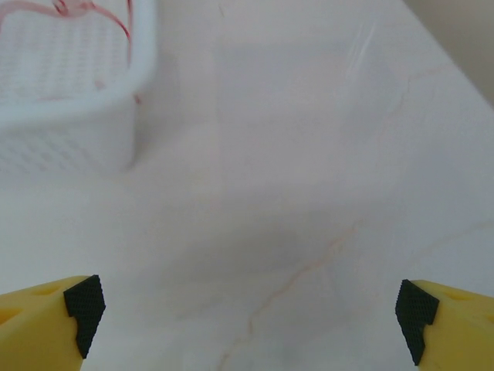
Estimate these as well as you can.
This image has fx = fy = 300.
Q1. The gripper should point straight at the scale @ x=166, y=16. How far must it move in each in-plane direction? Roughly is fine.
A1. I can't spot any scale.

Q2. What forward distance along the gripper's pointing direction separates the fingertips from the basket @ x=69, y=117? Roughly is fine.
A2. 0.06 m

